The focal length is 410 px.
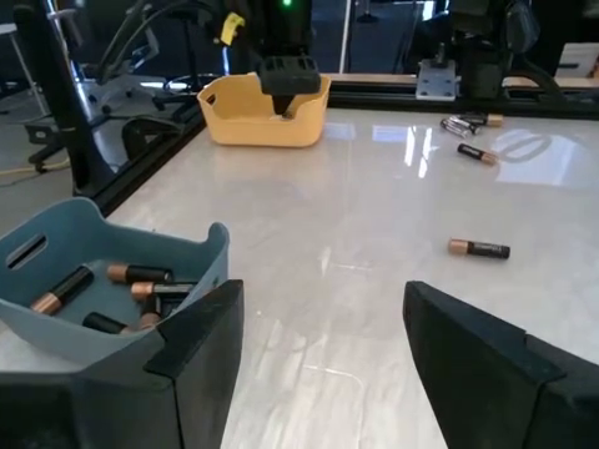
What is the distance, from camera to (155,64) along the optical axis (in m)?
2.967

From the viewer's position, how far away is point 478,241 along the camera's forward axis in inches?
12.95

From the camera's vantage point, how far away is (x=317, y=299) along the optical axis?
0.285m

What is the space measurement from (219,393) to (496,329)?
0.055 meters

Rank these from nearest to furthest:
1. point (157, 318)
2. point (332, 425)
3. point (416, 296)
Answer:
point (416, 296)
point (332, 425)
point (157, 318)

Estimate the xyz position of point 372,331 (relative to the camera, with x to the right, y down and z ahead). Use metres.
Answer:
(0.046, 0.068, 0.261)

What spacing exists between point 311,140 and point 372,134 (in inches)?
3.16

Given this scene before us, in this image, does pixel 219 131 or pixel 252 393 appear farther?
pixel 219 131

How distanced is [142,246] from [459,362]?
0.875 ft

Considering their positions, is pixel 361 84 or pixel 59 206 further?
pixel 361 84

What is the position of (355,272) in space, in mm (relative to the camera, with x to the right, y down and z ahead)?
(41, 36, 305)

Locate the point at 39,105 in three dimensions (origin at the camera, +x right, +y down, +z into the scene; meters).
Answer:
(-2.073, -0.949, 3.085)

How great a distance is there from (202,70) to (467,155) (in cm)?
281.9

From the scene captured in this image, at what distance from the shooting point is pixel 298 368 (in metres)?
0.240

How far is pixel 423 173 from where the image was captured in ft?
1.364

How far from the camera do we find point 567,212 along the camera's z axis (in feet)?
1.163

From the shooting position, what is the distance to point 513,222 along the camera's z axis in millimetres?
346

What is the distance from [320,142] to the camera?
1.603 feet

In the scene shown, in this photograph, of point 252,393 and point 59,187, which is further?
point 59,187

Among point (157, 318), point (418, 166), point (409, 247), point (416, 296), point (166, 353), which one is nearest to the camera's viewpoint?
point (166, 353)

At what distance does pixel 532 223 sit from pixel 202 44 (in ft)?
9.437

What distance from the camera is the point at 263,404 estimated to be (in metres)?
0.222

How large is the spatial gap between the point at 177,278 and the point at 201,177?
16.7cm
